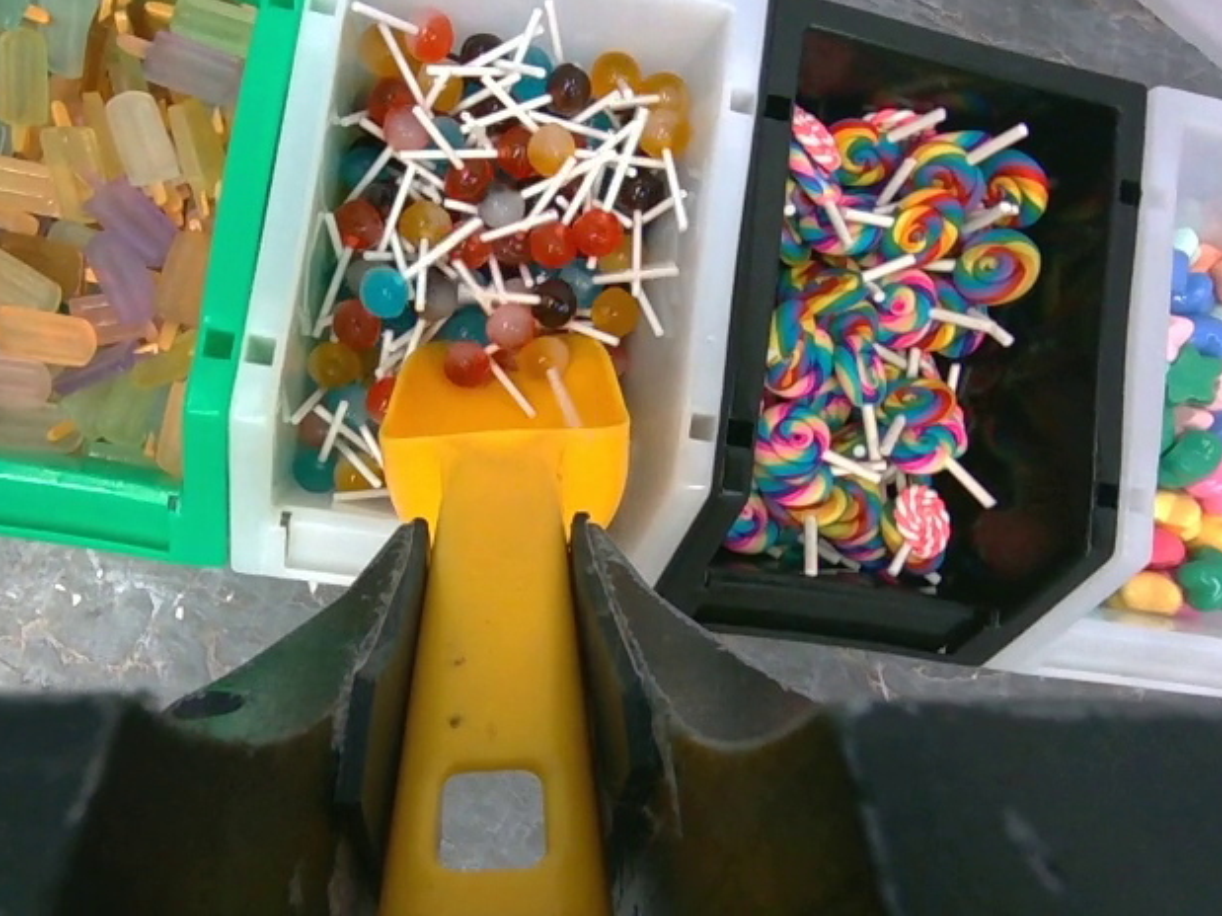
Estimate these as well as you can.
A ruler laid along the black bin at (855, 62) would read about eighteen centimetres.
The camera sees the black bin at (855, 62) at a depth of twenty-four centimetres.
A string stretched from the scoop at (494, 472) to the white bin at (680, 16) would measure fifteen centimetres.
